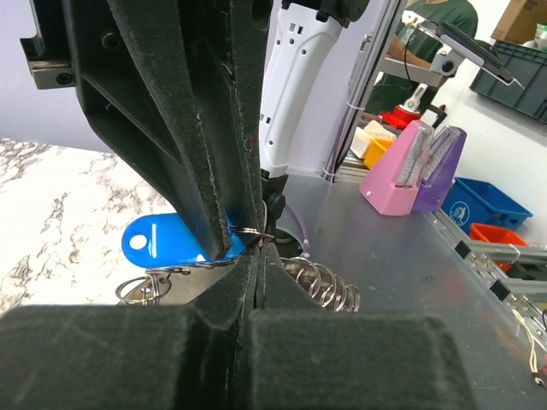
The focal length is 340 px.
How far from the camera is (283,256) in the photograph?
21.36 inches

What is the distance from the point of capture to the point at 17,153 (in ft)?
1.89

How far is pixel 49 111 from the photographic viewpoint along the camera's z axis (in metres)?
0.63

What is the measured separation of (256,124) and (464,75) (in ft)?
9.99

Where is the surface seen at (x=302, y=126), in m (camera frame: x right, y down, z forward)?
(0.061, -0.185, 0.754)

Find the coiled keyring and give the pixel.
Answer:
(329,290)

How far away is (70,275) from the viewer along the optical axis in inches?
15.88

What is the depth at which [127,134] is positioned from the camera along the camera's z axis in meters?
0.14

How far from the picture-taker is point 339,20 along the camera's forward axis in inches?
14.02

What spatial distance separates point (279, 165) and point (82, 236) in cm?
29.0

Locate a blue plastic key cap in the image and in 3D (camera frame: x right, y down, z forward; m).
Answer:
[154,242], at (-0.049, 0.013, 0.134)

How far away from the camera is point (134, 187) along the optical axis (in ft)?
1.92

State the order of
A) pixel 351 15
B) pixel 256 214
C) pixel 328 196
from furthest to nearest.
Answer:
pixel 328 196 > pixel 351 15 > pixel 256 214

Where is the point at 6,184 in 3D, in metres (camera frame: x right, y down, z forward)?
(-0.411, -0.038, 0.505)

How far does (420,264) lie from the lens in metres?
0.63

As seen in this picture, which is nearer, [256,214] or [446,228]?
[256,214]

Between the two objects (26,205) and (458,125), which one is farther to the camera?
(458,125)

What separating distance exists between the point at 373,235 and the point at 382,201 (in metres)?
0.11

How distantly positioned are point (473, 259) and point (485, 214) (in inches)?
58.13
